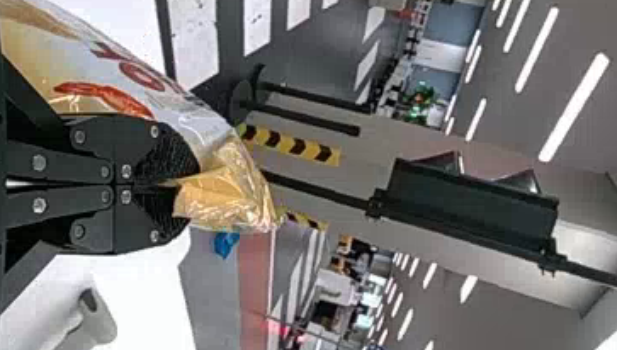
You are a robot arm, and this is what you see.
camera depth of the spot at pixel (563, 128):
144.8 in
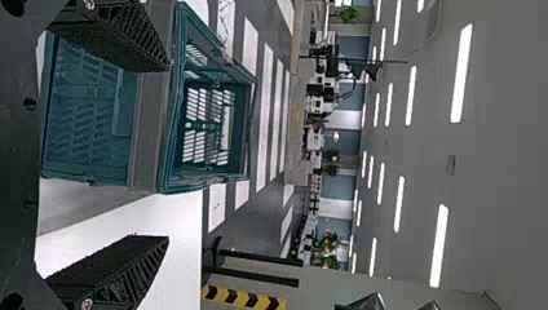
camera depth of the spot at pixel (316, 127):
369.3 in
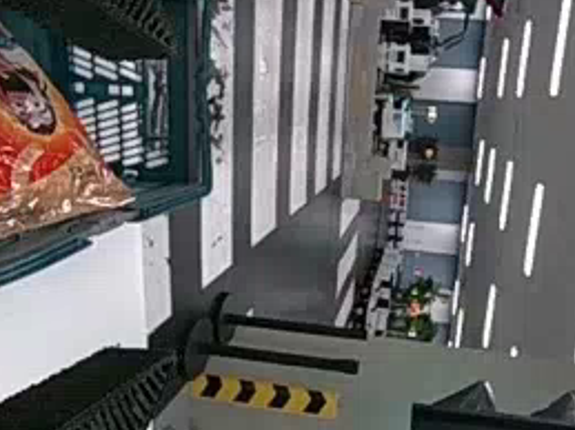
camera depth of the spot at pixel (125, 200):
16.3 in
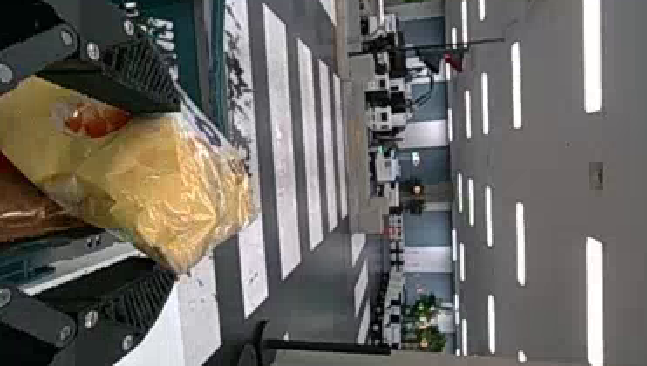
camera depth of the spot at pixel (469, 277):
406.3 in
